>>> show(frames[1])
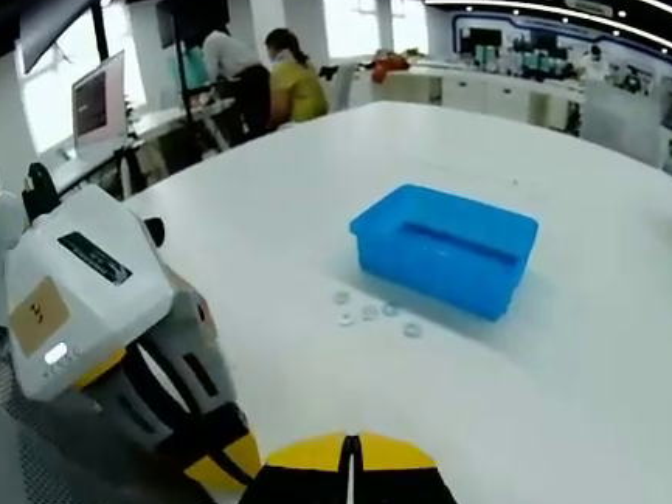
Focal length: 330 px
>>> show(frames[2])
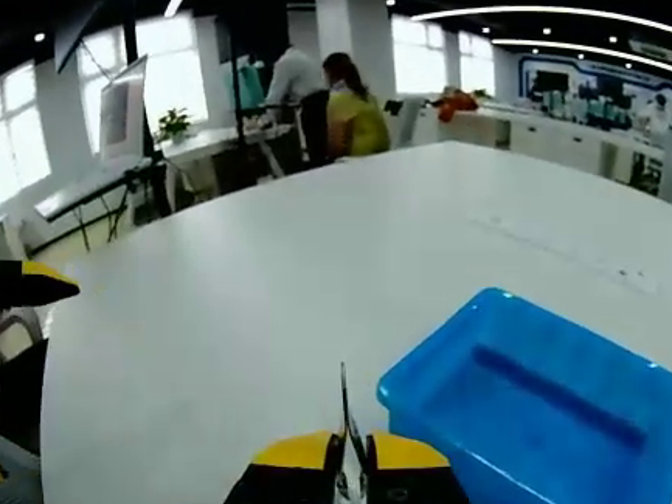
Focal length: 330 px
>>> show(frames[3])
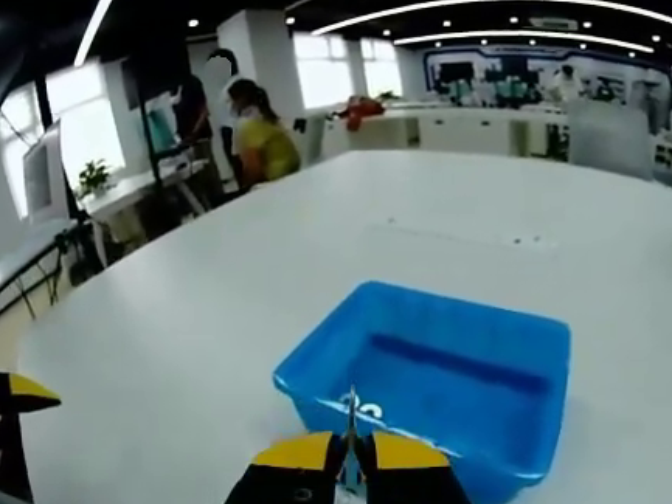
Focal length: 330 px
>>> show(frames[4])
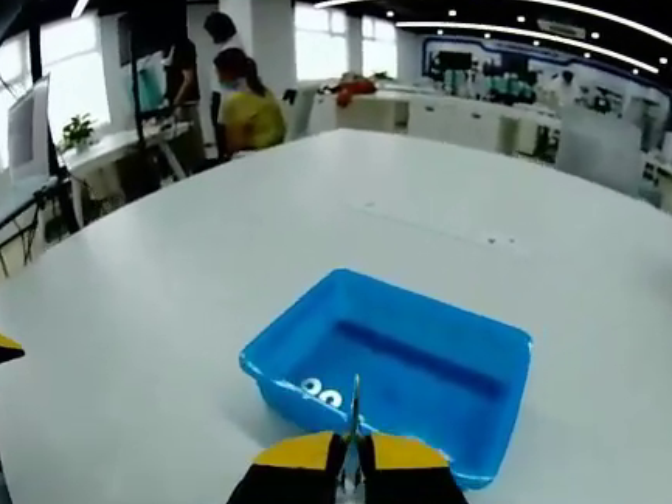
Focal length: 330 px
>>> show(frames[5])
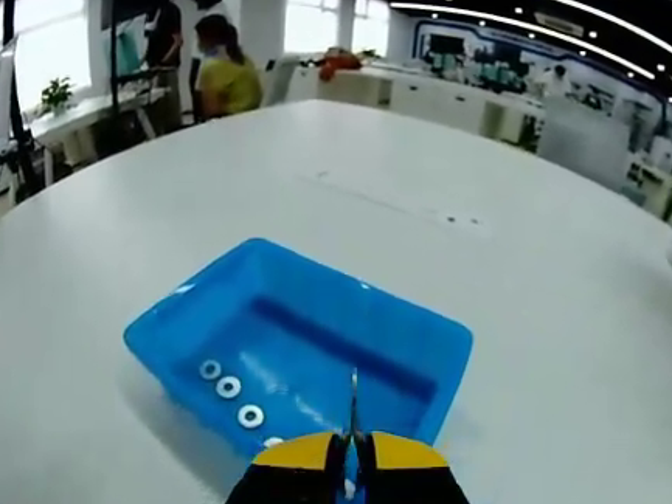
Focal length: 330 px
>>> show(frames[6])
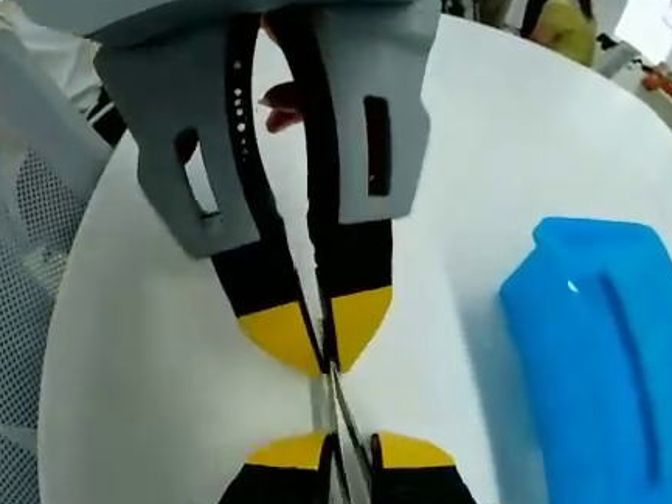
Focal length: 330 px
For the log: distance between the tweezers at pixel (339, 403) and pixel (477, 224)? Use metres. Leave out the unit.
0.132
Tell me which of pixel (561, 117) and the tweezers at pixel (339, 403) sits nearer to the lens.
tweezers at pixel (339, 403)
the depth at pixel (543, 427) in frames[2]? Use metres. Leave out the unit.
0.154
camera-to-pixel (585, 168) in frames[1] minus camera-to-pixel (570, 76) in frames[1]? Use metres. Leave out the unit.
-3.050
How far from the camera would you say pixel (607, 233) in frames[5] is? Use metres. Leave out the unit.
0.419
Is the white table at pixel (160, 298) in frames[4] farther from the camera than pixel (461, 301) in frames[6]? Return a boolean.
True
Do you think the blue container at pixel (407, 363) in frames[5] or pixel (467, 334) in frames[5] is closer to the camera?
pixel (467, 334) in frames[5]
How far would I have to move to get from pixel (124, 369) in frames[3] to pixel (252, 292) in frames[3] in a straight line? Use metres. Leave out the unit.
0.181
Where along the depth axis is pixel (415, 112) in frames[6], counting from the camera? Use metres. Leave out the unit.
0.079
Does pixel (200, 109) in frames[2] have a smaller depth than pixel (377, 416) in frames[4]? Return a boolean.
False
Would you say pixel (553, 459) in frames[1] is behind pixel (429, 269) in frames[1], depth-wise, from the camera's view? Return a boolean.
False
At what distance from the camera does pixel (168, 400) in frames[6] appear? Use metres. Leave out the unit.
0.117
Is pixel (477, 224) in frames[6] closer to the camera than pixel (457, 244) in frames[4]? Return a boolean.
True
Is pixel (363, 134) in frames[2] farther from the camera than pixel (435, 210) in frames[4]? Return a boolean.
True
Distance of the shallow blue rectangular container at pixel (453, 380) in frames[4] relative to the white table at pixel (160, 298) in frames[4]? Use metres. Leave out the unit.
0.313
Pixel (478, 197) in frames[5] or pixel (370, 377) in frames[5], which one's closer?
pixel (370, 377) in frames[5]
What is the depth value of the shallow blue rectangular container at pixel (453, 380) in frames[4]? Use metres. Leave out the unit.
0.226
